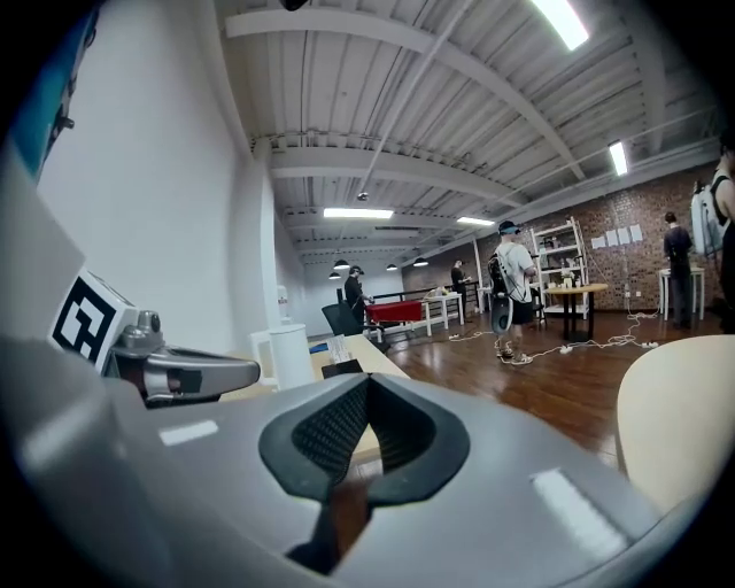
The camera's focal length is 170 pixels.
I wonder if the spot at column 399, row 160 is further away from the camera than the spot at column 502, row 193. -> no
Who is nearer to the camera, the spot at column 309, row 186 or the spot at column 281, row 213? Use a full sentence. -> Of the spot at column 281, row 213 and the spot at column 309, row 186, the one nearer the lens is the spot at column 309, row 186.
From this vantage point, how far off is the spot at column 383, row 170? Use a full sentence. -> The distance from the camera to the spot at column 383, row 170 is 2.09 metres.
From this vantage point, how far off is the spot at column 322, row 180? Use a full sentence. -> Looking through the camera, the spot at column 322, row 180 is about 2.59 metres away.
